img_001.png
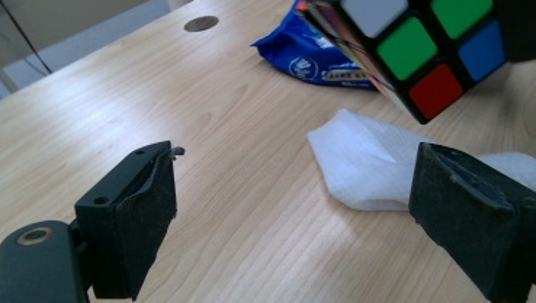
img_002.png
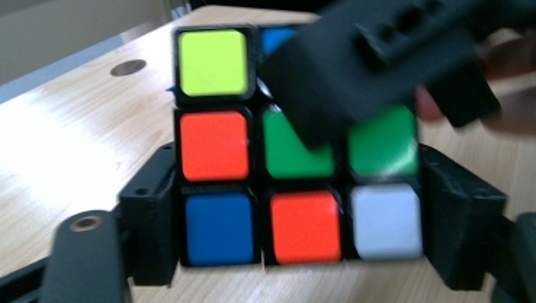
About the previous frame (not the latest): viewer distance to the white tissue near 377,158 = 19.4 centimeters
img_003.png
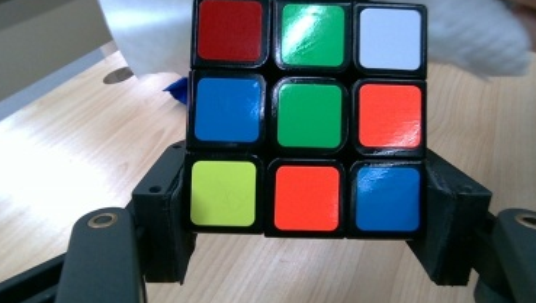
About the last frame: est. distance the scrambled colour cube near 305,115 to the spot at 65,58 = 173.7 centimeters
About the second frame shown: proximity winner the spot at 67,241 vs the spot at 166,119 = The spot at 67,241
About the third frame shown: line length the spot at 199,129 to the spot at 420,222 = 6.2 centimeters
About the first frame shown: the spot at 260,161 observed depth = 23.7 centimeters
